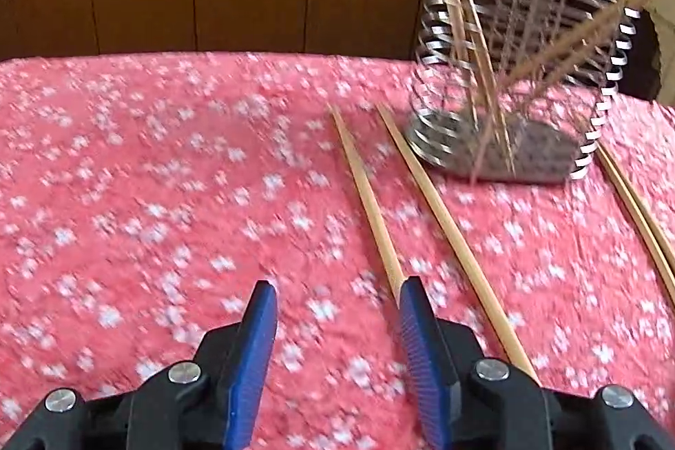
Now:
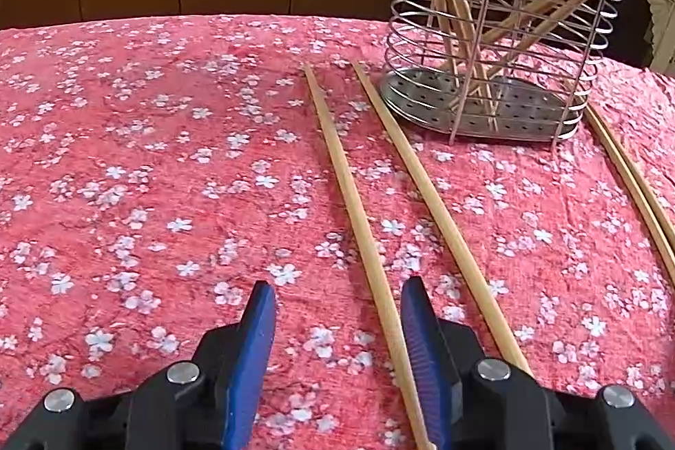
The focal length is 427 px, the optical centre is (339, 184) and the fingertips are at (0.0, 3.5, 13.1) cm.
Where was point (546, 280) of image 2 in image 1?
[559, 313]
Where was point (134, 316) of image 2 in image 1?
[183, 348]
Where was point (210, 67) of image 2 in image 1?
[241, 108]
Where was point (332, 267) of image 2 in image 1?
[367, 304]
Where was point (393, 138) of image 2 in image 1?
[418, 181]
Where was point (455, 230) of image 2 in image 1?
[476, 266]
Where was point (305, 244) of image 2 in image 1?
[341, 282]
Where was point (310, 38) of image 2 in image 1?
[335, 79]
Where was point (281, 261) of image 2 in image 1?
[320, 298]
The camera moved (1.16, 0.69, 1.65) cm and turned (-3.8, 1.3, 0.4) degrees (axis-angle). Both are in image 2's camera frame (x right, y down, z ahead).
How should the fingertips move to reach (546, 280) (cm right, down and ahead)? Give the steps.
Match in image 1: (559, 313)
Lens distortion: too large to triangulate
Depth: about 18.1 cm
Right of the camera: about 9.8 cm
Down from the camera: about 4.6 cm
Offset = (right, down, depth) - fingertips = (9.8, 4.6, 18.1) - (0.0, 3.5, 13.1) = (9.8, 1.1, 5.0) cm
Between the fingers? no
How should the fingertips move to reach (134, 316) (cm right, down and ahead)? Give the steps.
Match in image 1: (183, 348)
Lens distortion: too large to triangulate
Depth: about 14.7 cm
Right of the camera: about -8.0 cm
Down from the camera: about 5.2 cm
Offset = (right, down, depth) - fingertips = (-8.0, 5.2, 14.7) - (0.0, 3.5, 13.1) = (-8.0, 1.7, 1.6) cm
Between the fingers? no
